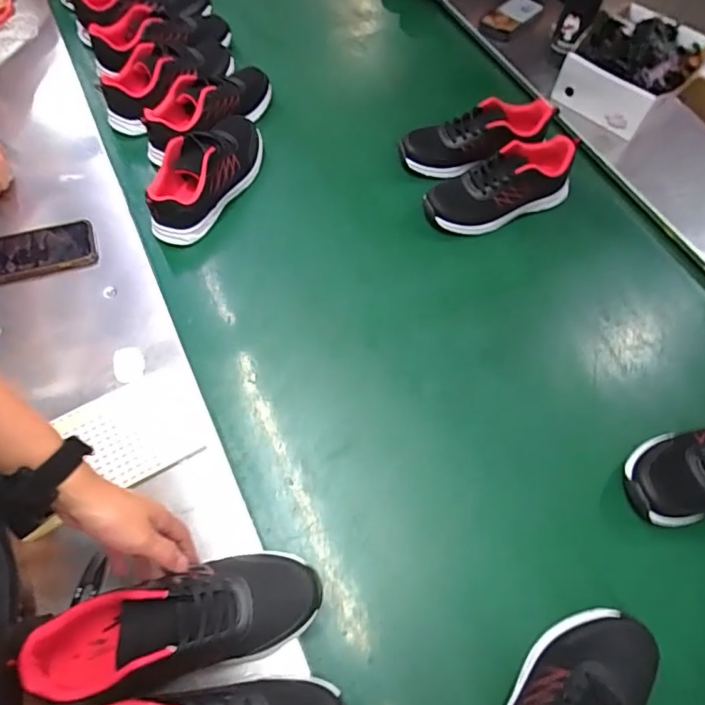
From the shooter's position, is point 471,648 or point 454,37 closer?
point 471,648

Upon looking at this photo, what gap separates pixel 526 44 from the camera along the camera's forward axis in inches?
41.24

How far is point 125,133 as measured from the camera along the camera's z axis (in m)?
0.87

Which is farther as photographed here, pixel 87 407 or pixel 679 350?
pixel 679 350

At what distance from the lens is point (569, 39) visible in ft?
3.12

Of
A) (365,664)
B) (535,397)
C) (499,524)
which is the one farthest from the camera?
(535,397)

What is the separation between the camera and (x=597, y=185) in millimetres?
830

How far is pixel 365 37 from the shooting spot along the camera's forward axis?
1110 millimetres

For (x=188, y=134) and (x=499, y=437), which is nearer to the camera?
(x=499, y=437)

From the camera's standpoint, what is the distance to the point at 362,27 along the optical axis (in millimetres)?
1107

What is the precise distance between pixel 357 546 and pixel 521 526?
8.00 inches

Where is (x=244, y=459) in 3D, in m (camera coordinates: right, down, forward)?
(-0.137, 0.136, 0.622)

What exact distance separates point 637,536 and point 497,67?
3.079ft

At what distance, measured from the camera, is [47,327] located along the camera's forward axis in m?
1.05

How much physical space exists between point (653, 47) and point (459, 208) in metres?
0.47

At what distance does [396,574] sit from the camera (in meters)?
0.58

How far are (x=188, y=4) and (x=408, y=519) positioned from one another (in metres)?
1.05

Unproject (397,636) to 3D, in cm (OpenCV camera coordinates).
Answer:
(5.2, 32.2, 55.5)

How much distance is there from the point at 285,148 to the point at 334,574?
2.293 ft

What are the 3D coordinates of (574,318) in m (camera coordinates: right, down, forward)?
(0.329, -0.051, 0.726)

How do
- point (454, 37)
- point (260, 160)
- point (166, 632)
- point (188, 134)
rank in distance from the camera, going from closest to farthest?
1. point (166, 632)
2. point (188, 134)
3. point (260, 160)
4. point (454, 37)

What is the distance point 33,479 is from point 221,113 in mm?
694

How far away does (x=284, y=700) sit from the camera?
44.2 cm
